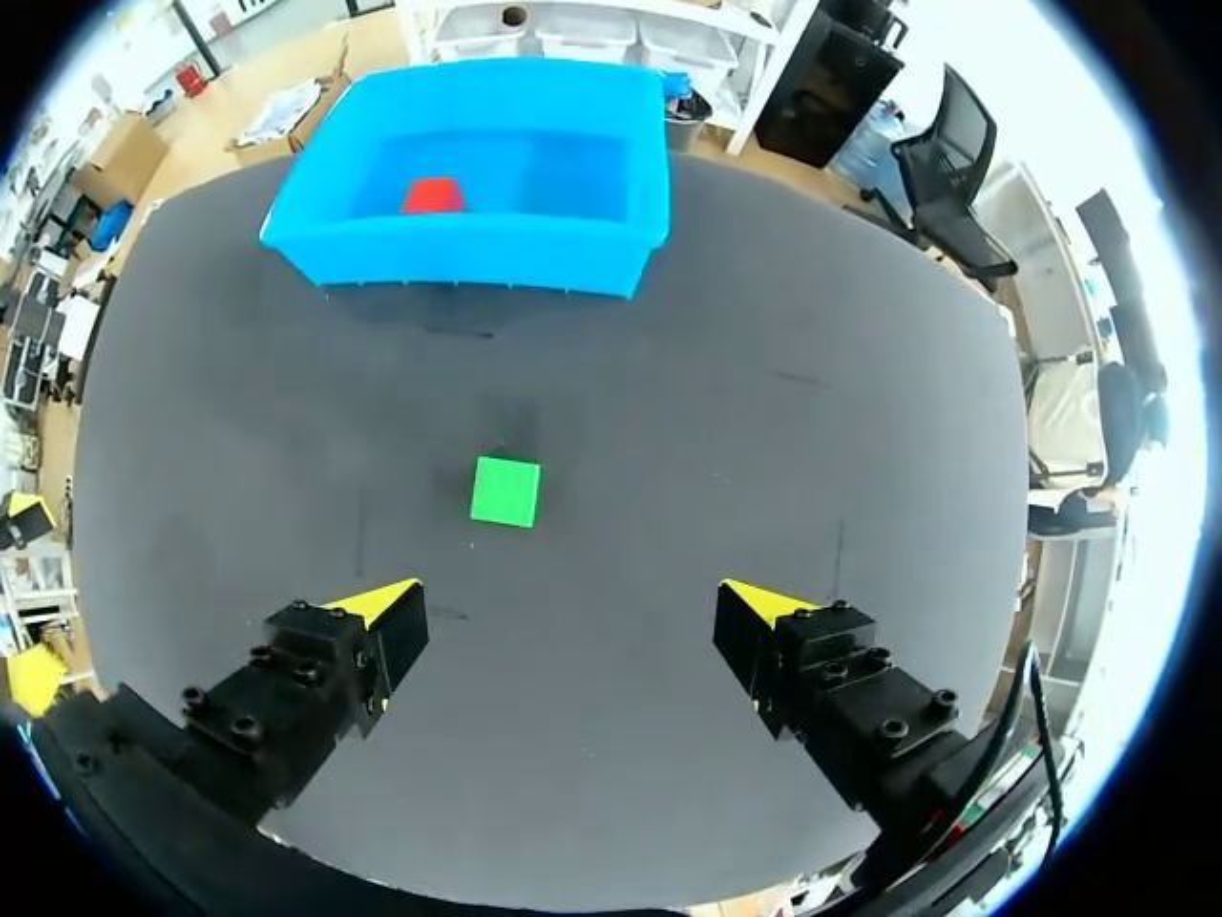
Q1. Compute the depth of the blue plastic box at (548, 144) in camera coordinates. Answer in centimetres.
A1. 23.8 centimetres

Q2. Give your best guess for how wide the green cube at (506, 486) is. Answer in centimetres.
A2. 3.0 centimetres

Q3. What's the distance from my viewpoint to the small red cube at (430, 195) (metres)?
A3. 0.196 metres

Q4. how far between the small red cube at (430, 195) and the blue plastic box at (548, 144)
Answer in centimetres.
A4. 10.7 centimetres

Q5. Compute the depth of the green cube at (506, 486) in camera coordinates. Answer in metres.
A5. 0.183 metres

